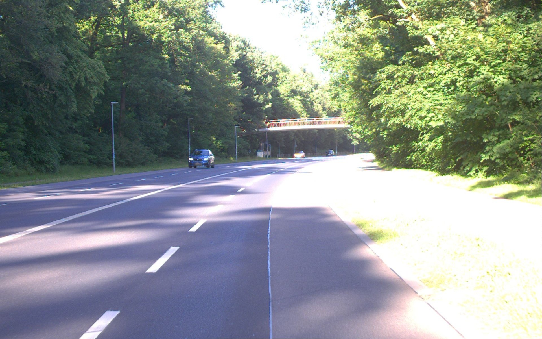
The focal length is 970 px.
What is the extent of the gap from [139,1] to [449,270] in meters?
68.0

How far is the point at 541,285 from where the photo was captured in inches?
410

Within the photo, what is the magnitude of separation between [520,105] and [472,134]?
2.84m

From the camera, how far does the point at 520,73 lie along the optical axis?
33765 mm

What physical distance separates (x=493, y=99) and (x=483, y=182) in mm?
3229

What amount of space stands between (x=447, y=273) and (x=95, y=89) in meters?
54.5

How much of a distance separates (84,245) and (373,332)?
26.3 ft

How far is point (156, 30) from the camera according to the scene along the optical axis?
78.0 meters

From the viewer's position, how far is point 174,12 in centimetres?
7993

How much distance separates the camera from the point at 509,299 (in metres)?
9.74

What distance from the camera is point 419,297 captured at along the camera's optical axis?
34.3 ft

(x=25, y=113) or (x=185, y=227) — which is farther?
(x=25, y=113)

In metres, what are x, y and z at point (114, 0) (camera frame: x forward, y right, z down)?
(67.45, -10.79, -11.49)

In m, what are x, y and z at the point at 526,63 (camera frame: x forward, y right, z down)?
(35.06, 9.32, -3.70)

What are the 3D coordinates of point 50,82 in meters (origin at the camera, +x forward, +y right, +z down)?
(60.89, -13.76, -5.21)

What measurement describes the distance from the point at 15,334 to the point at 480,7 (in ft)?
109

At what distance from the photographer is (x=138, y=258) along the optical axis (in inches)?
540

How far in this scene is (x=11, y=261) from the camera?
43.5ft

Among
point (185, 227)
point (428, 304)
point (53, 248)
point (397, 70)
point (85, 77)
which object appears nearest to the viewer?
point (428, 304)

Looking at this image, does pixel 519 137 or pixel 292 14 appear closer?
pixel 519 137

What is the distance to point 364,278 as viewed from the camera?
12.1m

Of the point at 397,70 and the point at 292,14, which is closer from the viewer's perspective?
the point at 292,14

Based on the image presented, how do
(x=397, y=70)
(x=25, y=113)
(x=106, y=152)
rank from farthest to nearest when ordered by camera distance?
(x=106, y=152) → (x=25, y=113) → (x=397, y=70)
